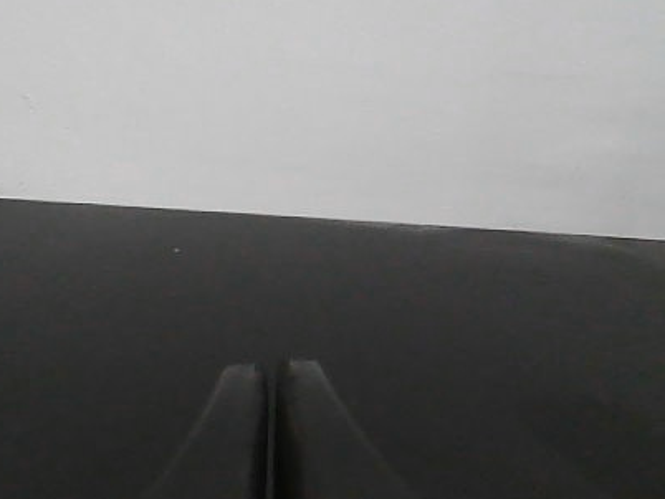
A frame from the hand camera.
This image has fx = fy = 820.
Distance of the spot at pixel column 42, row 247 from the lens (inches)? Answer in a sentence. I'd say 28.7 in.
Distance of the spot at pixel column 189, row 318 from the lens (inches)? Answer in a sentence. I'd say 24.4 in.
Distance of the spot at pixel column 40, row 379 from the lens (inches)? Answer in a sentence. I'd say 20.4 in.
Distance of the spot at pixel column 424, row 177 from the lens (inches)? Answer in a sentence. I'd say 34.3 in.
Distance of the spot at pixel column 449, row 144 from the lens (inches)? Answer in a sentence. I'd say 33.8 in.
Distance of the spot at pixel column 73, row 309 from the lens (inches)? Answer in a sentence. I'd say 24.2 in.
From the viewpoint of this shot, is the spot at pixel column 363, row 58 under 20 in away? no
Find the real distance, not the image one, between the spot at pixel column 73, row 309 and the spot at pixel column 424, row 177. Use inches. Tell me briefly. 16.1 in or so.
